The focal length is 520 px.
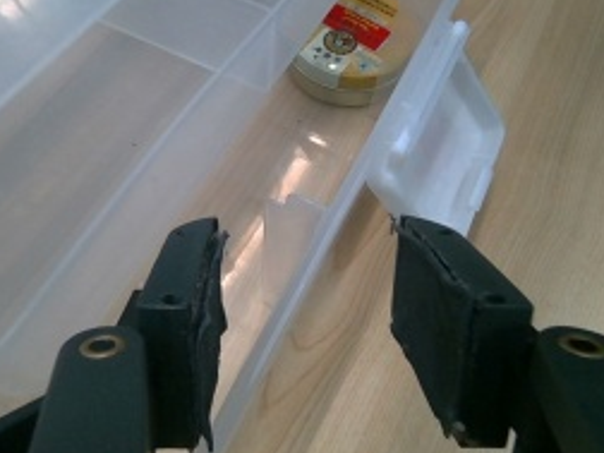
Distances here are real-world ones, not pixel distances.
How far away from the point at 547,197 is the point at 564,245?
0.027m

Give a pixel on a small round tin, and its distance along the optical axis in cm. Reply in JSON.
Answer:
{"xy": [353, 44], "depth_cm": 27.9}

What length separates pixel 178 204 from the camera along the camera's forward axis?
0.839ft

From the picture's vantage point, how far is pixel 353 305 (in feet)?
0.784

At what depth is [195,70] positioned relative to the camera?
296 millimetres

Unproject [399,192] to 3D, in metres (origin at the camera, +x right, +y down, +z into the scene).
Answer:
(0.031, -0.011, 0.172)

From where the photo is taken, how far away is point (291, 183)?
0.266m

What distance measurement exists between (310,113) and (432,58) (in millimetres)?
115

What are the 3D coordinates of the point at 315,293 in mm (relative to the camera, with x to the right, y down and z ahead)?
(5, 31, 240)

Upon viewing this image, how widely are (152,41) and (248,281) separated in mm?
163

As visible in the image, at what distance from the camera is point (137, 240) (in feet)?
0.804

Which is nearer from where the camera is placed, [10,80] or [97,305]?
[97,305]

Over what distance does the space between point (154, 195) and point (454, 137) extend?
0.470ft

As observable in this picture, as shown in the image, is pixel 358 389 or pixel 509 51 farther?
pixel 509 51

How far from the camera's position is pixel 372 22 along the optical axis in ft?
0.944

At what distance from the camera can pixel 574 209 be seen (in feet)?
0.896

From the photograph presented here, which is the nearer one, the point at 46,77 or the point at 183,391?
the point at 183,391

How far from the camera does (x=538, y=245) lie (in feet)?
0.859
